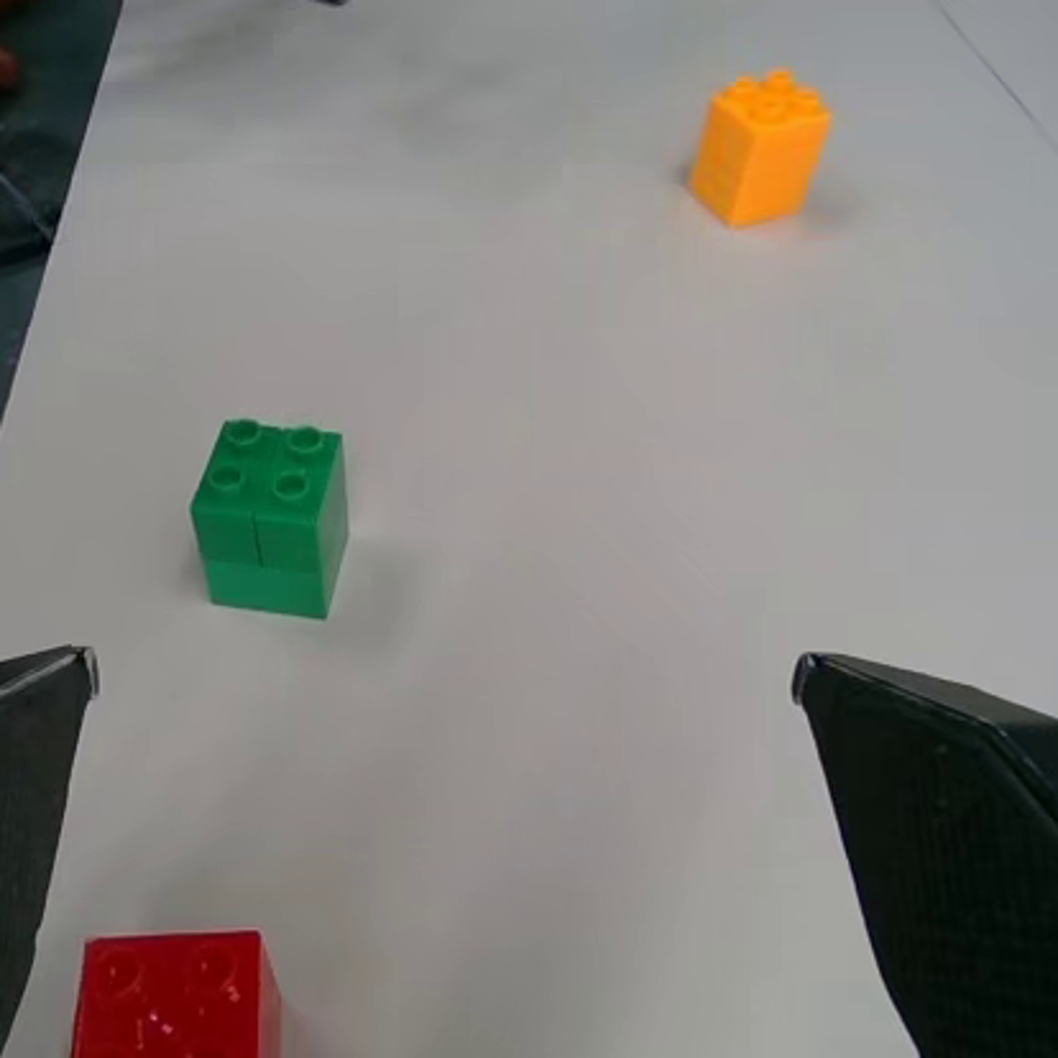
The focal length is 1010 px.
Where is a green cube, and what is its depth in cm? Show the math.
Pixel: (272, 520)
Edge pixels: (259, 610), (278, 427)
Apparent size = sqrt((278 - 259)^2 + (610 - 427)^2) = 184 px
True size: about 4.7 cm
Depth = focal length * true size / apparent size = 1010 * 4.7 / 184 = 25.8 cm
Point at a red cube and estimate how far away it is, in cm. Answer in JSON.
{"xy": [169, 1043], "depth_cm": 16.4}
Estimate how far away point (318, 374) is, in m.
0.33
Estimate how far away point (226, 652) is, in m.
0.26
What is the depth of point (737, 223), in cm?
36.9
